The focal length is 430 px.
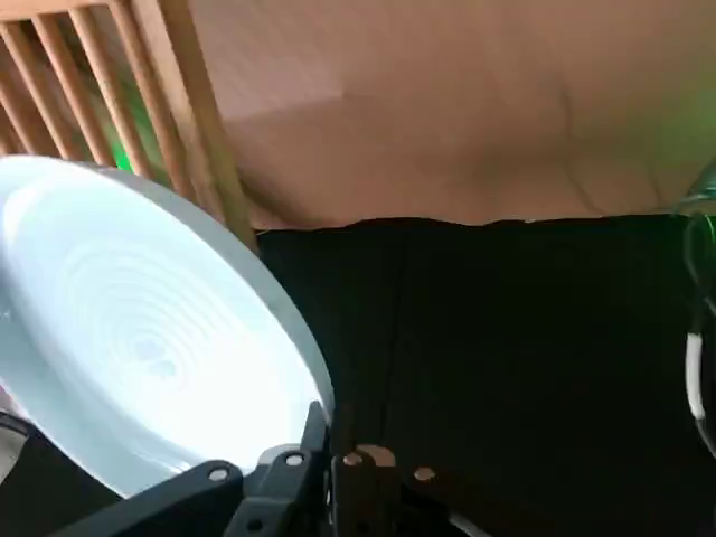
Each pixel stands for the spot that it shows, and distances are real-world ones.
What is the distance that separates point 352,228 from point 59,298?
63.7 cm

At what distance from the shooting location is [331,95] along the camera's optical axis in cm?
44.4

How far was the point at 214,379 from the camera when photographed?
17.4cm

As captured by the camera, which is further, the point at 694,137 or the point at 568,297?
the point at 568,297

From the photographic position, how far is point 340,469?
105 mm

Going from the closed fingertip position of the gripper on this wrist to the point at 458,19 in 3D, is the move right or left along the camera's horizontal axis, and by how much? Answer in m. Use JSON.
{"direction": "right", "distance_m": 0.085}

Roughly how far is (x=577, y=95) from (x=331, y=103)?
23.8 cm

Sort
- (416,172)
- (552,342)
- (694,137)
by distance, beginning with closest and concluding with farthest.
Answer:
(694,137), (416,172), (552,342)

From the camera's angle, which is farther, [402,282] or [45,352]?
[402,282]

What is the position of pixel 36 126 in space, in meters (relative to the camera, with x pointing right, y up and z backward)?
(-0.166, 0.074, -0.220)

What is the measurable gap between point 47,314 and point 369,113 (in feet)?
1.192

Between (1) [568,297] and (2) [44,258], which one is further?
(1) [568,297]

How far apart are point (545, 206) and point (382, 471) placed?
23.03 inches

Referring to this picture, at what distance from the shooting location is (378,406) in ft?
2.344

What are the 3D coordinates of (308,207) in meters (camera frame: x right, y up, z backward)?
(-0.086, 0.106, -0.732)

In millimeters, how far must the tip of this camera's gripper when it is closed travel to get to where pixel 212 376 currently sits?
55

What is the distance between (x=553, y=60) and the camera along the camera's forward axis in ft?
1.183

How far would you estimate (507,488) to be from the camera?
60.3 centimetres

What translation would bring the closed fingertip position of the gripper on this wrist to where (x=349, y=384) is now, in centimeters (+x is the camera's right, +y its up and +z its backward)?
(-0.8, -14.1, -58.8)

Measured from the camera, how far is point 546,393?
2.000 feet

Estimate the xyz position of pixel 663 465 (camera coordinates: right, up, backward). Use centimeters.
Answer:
(38.2, -24.6, -53.9)

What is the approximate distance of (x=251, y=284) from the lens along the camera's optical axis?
12.8cm

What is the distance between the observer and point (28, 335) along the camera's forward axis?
196 millimetres

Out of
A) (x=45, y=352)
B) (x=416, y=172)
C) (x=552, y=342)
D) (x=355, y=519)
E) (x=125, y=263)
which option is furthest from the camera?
(x=552, y=342)

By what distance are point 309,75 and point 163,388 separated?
0.335 meters

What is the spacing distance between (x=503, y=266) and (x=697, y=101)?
333mm

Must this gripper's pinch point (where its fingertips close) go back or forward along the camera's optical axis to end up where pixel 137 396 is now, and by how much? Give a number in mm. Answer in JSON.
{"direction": "forward", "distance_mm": 44}
